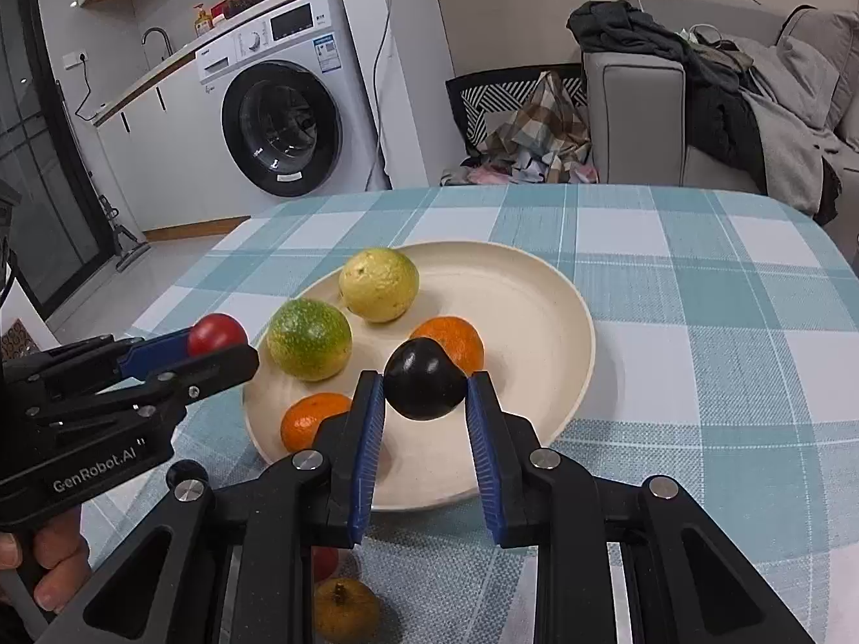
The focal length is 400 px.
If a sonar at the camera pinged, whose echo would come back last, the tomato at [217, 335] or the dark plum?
The tomato
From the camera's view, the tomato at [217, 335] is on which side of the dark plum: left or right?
Left
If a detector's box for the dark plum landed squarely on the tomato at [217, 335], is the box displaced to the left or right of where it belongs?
Left
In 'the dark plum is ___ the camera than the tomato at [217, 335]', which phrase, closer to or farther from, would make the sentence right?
Closer to
